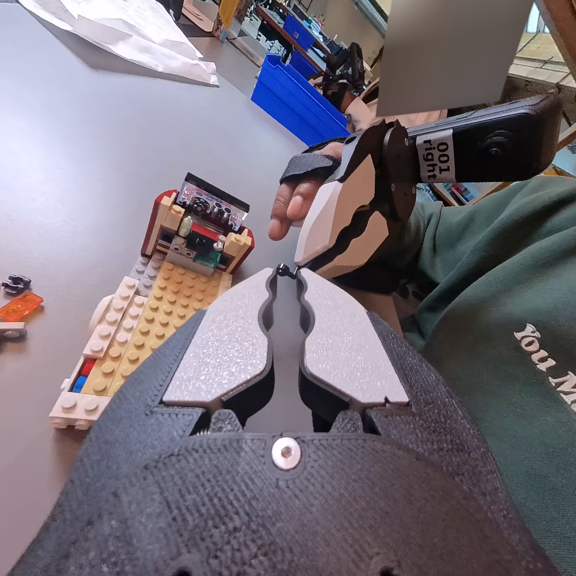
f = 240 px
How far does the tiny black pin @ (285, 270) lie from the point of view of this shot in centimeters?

14

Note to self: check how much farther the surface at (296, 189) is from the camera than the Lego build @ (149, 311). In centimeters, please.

3

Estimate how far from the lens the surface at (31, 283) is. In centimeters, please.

13

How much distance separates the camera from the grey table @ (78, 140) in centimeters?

21

